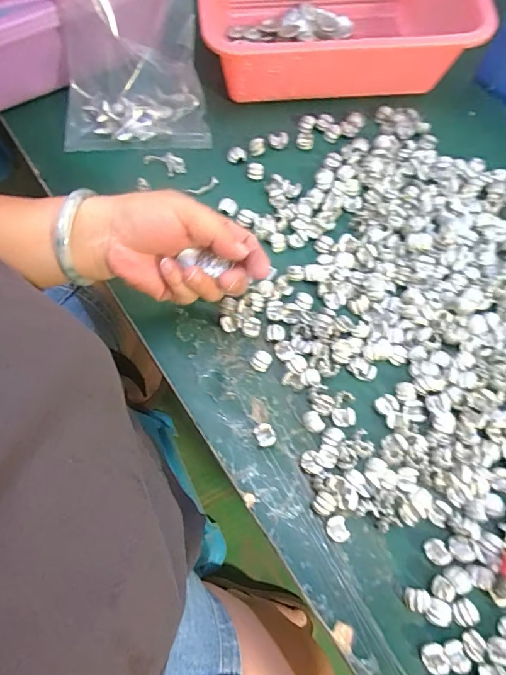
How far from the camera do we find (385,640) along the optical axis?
27.5 cm

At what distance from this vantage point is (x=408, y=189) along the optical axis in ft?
1.421

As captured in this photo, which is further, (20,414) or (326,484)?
(326,484)

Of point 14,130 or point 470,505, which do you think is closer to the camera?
point 470,505

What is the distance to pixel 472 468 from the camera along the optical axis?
1.043 ft

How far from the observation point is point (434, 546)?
0.297m

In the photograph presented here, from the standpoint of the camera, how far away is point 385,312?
14.76 inches

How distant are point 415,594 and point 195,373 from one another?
0.228m

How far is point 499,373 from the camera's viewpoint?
0.356 meters

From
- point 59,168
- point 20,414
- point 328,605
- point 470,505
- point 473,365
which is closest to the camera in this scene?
point 20,414

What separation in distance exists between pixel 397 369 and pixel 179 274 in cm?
19.6

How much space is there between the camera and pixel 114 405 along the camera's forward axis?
251 mm

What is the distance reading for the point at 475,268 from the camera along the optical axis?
1.299ft

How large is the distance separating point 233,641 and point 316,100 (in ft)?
1.937

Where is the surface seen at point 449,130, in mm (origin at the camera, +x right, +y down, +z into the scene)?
(210, -220, 515)

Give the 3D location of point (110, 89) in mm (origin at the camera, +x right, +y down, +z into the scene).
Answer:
(-150, -249, 448)

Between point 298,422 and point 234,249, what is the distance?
14.3cm

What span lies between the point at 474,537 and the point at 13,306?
1.115ft

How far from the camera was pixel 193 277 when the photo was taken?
297 mm

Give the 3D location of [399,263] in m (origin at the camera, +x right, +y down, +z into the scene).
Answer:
(0.127, -0.061, 0.396)

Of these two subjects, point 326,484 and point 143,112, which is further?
point 143,112

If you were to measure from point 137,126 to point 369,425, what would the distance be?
1.212 feet

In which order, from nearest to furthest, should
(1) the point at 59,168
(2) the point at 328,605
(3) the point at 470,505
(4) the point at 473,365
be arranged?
(2) the point at 328,605 < (3) the point at 470,505 < (4) the point at 473,365 < (1) the point at 59,168
